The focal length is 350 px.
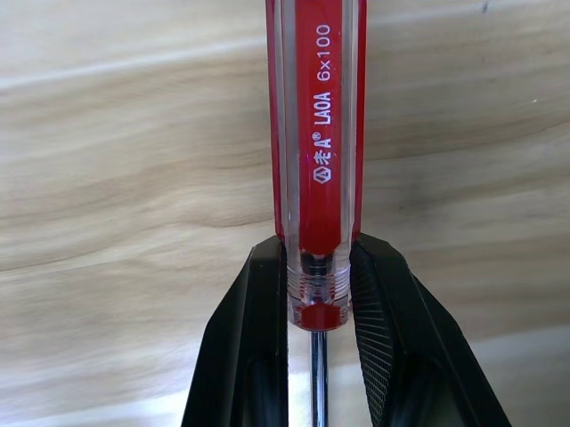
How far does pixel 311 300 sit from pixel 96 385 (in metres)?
0.113

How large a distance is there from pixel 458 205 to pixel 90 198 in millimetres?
156

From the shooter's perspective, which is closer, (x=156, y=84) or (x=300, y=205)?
(x=300, y=205)

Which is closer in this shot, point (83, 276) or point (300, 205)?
point (300, 205)

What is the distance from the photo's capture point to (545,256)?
0.147 metres

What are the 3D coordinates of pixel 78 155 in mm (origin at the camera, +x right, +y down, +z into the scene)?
(-89, -27, 150)

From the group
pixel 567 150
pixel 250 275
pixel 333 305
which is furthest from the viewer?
pixel 567 150

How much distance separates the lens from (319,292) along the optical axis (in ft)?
0.315

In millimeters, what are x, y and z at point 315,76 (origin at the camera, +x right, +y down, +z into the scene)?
(7, -31, 76)

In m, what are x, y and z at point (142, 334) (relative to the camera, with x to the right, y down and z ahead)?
(-0.061, 0.050, 0.149)

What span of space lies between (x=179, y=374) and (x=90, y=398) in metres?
0.040

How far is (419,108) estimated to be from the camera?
0.147 metres

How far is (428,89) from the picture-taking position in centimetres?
14.7

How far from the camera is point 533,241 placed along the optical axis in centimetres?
14.7

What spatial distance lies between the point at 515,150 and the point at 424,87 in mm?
47

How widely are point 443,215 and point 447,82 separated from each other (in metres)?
0.057

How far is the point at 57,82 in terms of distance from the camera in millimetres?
151

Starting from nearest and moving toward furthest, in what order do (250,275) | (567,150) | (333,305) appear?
(250,275) → (333,305) → (567,150)

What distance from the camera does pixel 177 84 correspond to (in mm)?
150

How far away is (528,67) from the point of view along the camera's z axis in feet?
0.484

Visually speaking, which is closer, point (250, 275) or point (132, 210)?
point (250, 275)

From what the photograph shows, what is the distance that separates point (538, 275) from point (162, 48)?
7.38 inches

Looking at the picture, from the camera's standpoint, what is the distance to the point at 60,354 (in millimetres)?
150
